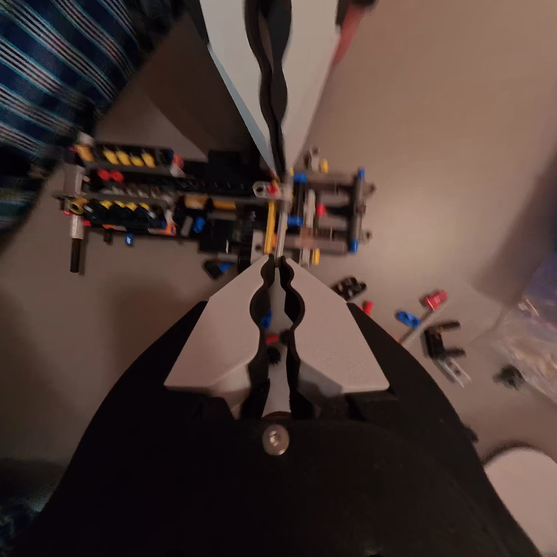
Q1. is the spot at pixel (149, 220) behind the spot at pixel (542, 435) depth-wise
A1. no

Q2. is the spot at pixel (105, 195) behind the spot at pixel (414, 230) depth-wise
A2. no

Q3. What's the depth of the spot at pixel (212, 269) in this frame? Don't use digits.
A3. one hundred seventy-four millimetres

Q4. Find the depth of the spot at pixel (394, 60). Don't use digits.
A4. one hundred sixty-seven millimetres

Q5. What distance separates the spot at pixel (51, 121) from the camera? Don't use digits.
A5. one hundred forty-nine millimetres

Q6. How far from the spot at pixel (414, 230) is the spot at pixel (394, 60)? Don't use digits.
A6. one hundred twenty-one millimetres

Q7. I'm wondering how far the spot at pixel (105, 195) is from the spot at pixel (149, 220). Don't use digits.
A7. thirty-one millimetres

